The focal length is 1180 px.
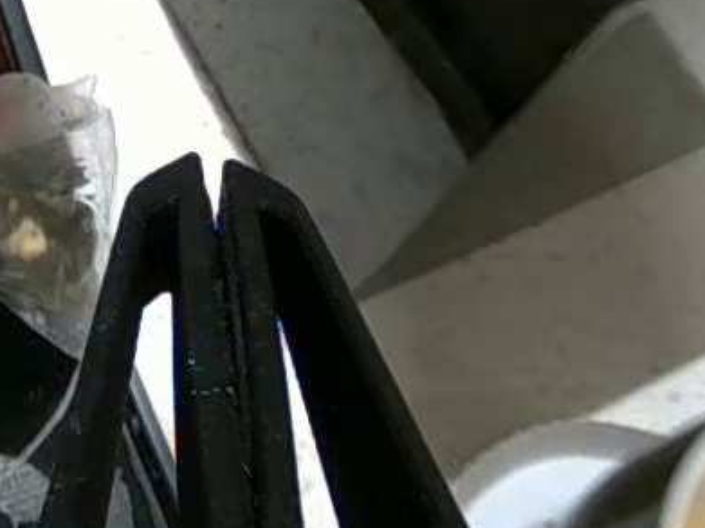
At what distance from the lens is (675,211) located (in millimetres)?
371

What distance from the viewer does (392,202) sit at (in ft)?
0.91

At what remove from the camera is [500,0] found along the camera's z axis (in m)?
0.21

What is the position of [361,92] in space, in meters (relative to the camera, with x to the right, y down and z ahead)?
(0.001, -0.038, 0.265)

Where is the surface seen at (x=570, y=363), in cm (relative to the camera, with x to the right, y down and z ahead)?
(5.7, 2.7, 34.2)

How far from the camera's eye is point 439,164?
9.90 inches

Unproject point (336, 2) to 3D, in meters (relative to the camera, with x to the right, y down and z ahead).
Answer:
(-0.005, -0.057, 0.258)

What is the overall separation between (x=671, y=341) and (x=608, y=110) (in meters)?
0.12

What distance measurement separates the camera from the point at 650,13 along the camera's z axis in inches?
7.79

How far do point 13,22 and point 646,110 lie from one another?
0.14 meters

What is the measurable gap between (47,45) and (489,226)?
0.13 meters

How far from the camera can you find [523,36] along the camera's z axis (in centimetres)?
20.8

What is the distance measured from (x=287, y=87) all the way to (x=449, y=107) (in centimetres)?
6.9

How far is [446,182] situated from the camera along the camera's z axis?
0.825 feet

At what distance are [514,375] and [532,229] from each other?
0.151 ft

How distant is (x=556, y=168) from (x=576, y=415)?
84 mm

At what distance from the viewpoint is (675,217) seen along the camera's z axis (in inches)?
14.59

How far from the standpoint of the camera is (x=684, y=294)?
0.36 metres
